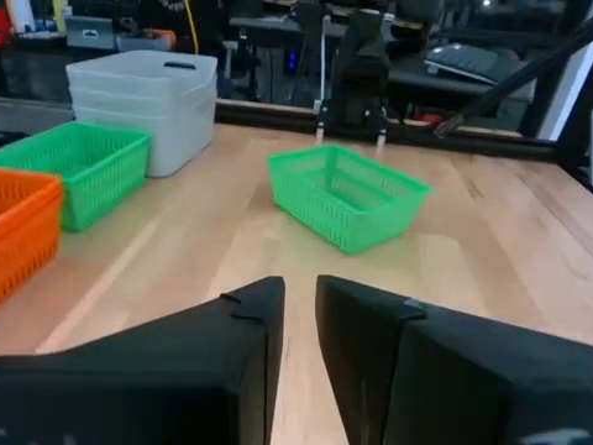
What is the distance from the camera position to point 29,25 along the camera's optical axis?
6.379ft

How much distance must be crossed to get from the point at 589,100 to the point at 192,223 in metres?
0.648

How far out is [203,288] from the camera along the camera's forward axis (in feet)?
1.126

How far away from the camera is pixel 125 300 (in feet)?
1.050

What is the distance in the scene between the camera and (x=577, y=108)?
0.677 metres

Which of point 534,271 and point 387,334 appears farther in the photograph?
point 534,271

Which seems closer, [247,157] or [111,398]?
[111,398]

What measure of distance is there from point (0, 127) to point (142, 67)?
9.359 feet

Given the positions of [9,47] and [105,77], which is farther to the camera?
[9,47]

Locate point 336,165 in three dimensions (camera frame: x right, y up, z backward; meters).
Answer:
(0.050, 0.073, -0.517)

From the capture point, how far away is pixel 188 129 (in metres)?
0.549

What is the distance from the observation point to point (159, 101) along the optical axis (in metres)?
0.468

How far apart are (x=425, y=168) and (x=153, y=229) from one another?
431 millimetres

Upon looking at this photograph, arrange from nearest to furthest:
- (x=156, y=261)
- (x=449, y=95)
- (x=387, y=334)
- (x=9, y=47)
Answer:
(x=387, y=334), (x=156, y=261), (x=449, y=95), (x=9, y=47)

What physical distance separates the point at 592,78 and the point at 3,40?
2416 mm

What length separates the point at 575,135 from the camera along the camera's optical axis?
0.691 meters

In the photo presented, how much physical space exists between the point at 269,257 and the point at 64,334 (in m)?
0.189

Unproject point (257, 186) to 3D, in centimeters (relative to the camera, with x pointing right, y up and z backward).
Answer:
(-5.3, 4.8, -53.0)

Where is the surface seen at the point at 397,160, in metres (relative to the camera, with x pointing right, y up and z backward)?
(0.162, 0.101, -0.666)

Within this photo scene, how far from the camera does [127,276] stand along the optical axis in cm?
34.6

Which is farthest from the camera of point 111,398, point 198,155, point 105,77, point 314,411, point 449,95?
point 449,95

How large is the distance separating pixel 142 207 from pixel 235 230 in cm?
11.8

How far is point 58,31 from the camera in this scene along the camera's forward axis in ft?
6.446
